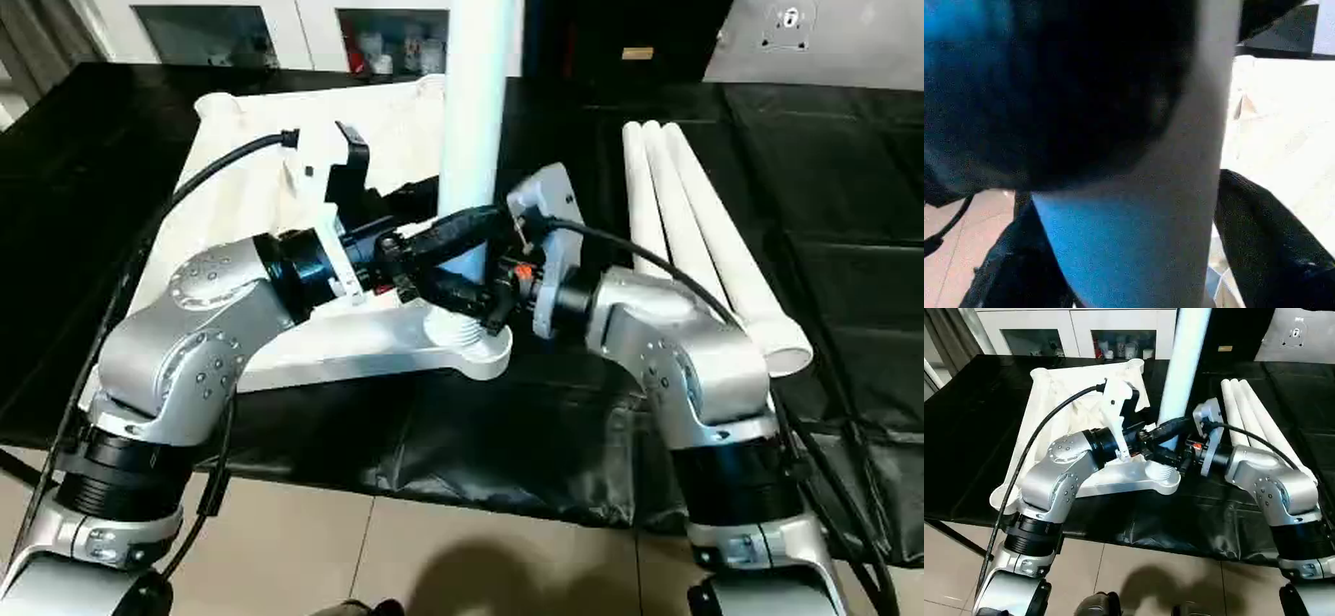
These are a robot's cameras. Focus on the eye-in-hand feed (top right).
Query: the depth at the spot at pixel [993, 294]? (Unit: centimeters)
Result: Close to 5.1 cm.
